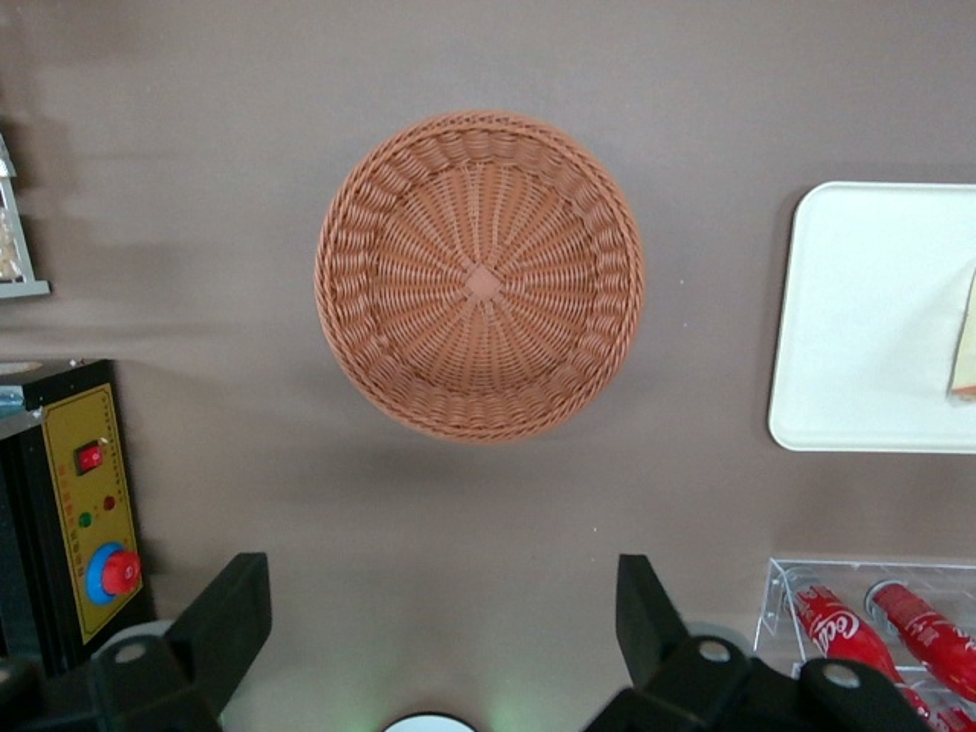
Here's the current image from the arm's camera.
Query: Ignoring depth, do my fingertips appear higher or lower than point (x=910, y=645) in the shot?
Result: The fingertips are higher in the shot.
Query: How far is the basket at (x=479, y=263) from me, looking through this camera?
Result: 568 millimetres.
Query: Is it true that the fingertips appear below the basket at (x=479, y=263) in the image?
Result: Yes.
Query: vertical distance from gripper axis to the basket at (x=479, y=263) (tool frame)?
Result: You need 90 millimetres up.
